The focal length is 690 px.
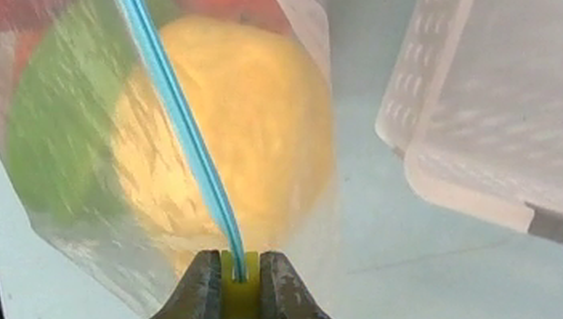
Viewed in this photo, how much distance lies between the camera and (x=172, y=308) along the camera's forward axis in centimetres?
10.3

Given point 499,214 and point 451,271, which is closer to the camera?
point 499,214

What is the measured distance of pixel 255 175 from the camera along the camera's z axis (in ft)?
0.623

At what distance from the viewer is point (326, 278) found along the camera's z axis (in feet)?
1.258

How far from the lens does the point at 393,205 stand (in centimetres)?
38.1

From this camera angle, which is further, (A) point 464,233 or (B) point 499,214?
(A) point 464,233

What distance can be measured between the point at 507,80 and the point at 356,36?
0.085m

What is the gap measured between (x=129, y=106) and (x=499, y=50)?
243mm

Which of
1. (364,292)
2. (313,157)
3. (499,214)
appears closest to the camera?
(313,157)

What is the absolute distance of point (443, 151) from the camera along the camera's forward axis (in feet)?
1.201

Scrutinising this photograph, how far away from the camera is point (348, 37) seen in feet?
1.182

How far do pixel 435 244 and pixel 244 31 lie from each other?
0.748ft

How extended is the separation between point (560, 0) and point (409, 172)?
149mm

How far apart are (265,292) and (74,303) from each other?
0.920 feet

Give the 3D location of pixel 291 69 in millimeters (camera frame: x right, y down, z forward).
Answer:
(2, -26, 202)

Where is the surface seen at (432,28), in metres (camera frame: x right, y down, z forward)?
(0.068, -0.059, 0.318)

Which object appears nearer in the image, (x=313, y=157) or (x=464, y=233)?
(x=313, y=157)

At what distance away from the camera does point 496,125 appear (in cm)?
37.7

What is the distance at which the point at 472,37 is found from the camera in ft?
1.200

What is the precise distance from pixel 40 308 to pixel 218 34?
0.234m

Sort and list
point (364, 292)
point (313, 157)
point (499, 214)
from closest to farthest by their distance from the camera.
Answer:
point (313, 157), point (499, 214), point (364, 292)

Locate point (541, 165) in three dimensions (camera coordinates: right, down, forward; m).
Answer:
(0.142, 0.004, 0.386)

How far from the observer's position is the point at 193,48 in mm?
193
